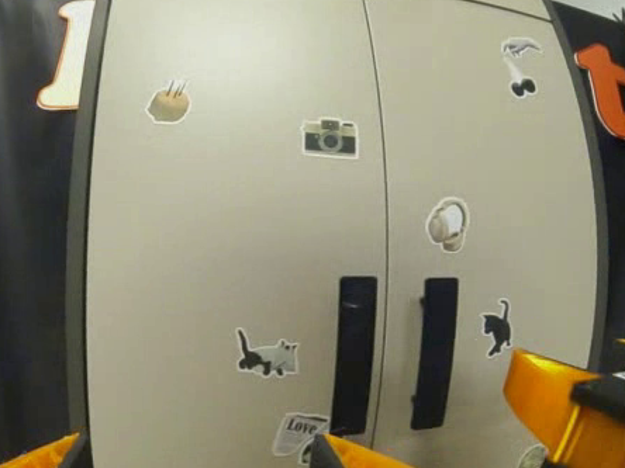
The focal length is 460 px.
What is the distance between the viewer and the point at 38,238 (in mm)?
713

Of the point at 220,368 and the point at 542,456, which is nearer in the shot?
the point at 220,368

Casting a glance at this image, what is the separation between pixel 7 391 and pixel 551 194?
94.6 cm

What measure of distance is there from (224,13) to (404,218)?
0.268 meters

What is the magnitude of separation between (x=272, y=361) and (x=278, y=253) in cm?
10.1

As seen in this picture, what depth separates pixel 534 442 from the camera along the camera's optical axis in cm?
39.5

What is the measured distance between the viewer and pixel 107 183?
1.107ft

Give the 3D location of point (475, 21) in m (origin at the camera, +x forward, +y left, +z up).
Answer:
(0.418, -0.190, 0.255)

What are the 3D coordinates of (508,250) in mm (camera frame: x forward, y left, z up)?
(398, -187, -17)

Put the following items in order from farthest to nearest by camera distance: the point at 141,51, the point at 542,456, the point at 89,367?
the point at 542,456
the point at 141,51
the point at 89,367

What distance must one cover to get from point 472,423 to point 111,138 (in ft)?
1.453

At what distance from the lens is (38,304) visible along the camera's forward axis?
2.315ft

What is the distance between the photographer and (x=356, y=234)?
37.2cm

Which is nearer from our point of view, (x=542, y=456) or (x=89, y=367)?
(x=89, y=367)

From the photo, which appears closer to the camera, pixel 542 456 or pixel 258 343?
pixel 258 343

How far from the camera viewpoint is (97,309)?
0.328 meters

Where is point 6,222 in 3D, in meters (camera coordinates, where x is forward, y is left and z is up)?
(0.699, 0.566, 0.027)

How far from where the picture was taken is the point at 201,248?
1.144ft

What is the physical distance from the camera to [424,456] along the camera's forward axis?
14.67 inches

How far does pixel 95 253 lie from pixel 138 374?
0.120 metres

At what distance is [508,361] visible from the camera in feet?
1.284

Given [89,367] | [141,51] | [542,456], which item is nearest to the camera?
[89,367]

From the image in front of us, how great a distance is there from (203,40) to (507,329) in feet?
1.346
